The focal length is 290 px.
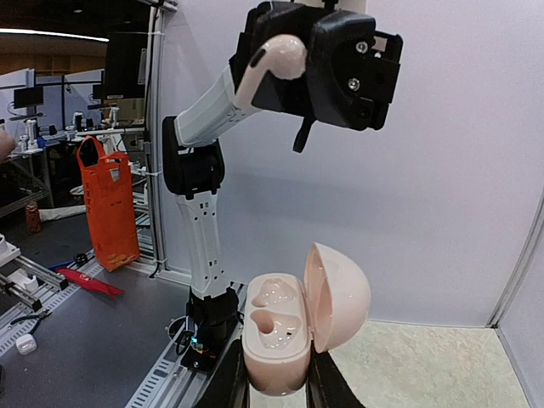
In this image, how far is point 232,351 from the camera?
0.081 metres

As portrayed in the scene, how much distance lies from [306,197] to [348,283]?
23.13 inches

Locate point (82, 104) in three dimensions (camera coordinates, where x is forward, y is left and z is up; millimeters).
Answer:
(3505, 2848, 1477)

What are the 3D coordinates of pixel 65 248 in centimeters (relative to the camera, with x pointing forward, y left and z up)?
(211.7, 185.3, -40.5)

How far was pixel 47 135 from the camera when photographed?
281.2 centimetres

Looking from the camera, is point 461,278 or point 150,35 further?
point 461,278

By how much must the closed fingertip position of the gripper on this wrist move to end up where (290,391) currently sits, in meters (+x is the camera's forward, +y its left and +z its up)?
(-0.016, -0.004, -0.006)

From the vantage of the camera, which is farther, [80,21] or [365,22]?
[80,21]

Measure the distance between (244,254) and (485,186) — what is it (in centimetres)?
63.1

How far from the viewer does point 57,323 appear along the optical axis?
0.525 metres

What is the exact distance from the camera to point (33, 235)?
2229mm

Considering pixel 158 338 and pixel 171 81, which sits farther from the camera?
pixel 171 81

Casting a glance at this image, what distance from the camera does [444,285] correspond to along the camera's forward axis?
654 mm

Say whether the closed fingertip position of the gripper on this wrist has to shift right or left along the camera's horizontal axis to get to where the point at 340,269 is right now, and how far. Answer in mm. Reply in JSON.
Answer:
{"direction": "right", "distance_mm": 19}

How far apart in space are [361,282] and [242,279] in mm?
733

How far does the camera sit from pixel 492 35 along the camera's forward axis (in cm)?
43.5

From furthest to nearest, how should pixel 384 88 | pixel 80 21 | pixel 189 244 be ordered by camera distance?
pixel 80 21 → pixel 189 244 → pixel 384 88

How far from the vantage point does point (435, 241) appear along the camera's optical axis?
625 mm

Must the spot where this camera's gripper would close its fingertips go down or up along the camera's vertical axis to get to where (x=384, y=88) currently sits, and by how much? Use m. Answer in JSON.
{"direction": "up", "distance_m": 0.121}

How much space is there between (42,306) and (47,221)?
108.50 inches

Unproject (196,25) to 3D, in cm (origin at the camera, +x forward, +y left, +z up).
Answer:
(57.9, 18.0, 41.7)

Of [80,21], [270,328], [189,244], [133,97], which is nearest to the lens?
[270,328]

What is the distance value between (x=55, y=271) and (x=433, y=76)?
1105mm

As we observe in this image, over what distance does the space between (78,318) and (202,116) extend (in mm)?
584

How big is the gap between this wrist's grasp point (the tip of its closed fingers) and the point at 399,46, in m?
0.176

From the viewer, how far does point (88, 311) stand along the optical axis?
59.3 centimetres

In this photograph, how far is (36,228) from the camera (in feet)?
7.552
